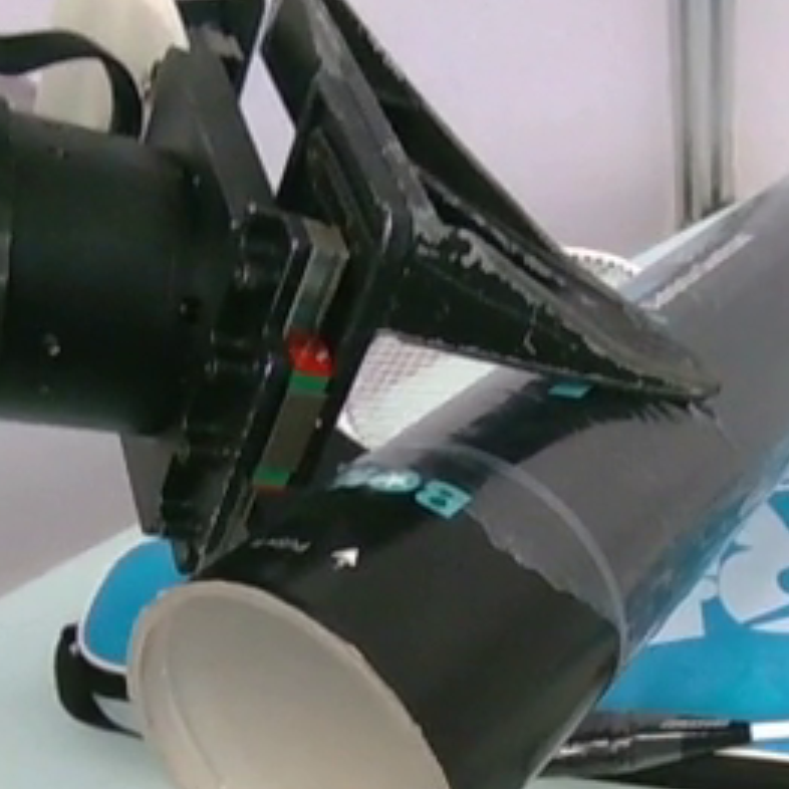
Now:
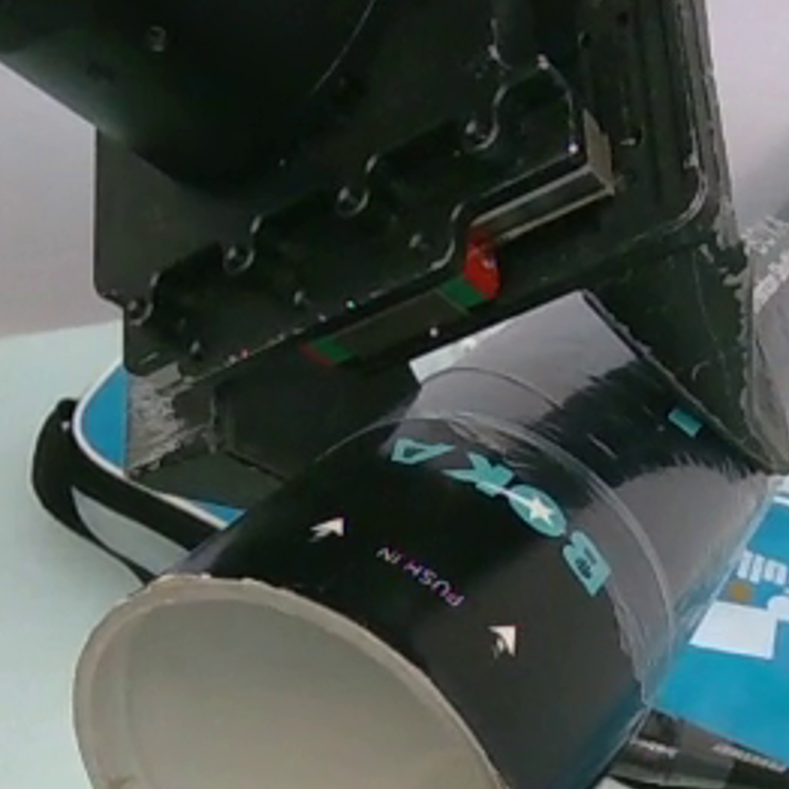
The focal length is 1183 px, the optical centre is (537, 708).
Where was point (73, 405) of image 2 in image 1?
[74, 628]
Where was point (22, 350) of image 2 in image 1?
[26, 598]
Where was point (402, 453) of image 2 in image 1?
moved
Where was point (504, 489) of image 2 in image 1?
moved
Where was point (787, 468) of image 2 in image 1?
moved
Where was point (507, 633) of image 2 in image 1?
moved
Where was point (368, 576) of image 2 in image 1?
moved
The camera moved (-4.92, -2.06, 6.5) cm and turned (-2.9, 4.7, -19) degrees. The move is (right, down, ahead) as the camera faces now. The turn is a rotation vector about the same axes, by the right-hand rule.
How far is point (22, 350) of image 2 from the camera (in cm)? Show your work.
Same point in image 1: (26, 598)
Lens distortion: small
Corrected for the turn = (26, 598) rotated by (2.9, -4.7, 19) degrees = (-20, 348)
Parallax in x = -20 − 22 = -42 px
Pixels from centre = -20 − 537 = -557 px
Depth = (focal length × move right − pixels from centre × move ahead) / parallax = (1183 × (-4.92) − (-557) × 6.5) / (-42) = (-5820.36 − (-3620.5)) / (-42) = -2199.86 / (-42) = 52.4 cm
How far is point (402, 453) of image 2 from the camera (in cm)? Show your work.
Same point in image 1: it moved, so can't triangulate
Estimated depth ≈ 16.4 cm
